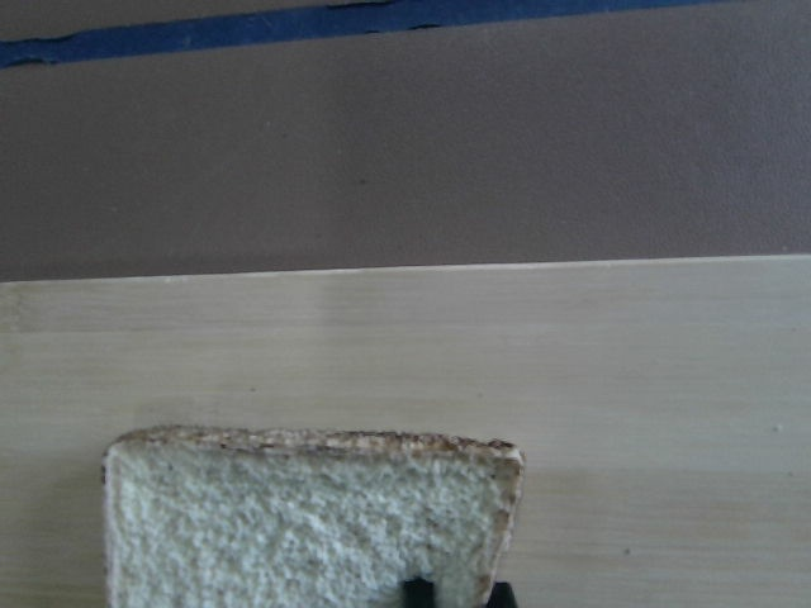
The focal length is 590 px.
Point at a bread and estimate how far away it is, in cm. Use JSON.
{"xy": [226, 518], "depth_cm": 15.5}
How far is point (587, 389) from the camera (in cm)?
15.7
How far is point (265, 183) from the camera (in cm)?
18.4
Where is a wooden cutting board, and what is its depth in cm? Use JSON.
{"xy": [649, 383], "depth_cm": 15.5}
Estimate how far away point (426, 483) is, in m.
0.15
